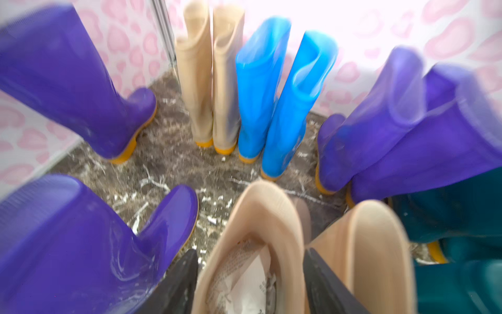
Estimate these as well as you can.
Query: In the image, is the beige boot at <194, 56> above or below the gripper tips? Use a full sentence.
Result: The beige boot at <194, 56> appears above the gripper tips in the image.
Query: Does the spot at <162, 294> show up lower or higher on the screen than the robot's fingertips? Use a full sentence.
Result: In the shot, the spot at <162, 294> appears lower than the robot's fingertips.
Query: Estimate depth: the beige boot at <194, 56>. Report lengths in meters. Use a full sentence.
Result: The distance from the camera to the beige boot at <194, 56> is 0.267m.
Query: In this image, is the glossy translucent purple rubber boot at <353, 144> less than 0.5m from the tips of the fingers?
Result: Yes.
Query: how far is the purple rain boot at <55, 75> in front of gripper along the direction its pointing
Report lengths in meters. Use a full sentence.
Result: Ignoring sideways offset, the purple rain boot at <55, 75> is ahead of the fingertips along the gripper's axis by 0.239m.
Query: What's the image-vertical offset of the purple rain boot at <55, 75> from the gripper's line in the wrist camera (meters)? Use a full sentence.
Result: In end-effector coordinates, the vertical delta from the gripper's pointing axis to the purple rain boot at <55, 75> is 0.072m up.
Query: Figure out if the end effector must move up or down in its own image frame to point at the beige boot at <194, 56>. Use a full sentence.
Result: In image space, the end effector points at the beige boot at <194, 56> after moving up.
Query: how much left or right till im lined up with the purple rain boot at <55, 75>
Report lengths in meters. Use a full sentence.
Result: The arm's lateral step to align the jaws with the purple rain boot at <55, 75> is 0.312m to the left.
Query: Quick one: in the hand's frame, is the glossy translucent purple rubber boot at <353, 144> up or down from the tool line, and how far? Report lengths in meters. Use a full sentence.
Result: The up/down move of the end effector in its own frame that lines it up with the glossy translucent purple rubber boot at <353, 144> is 0.025m down.
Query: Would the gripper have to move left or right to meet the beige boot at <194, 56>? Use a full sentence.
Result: For alignment with the beige boot at <194, 56>, the direction of travel is left.
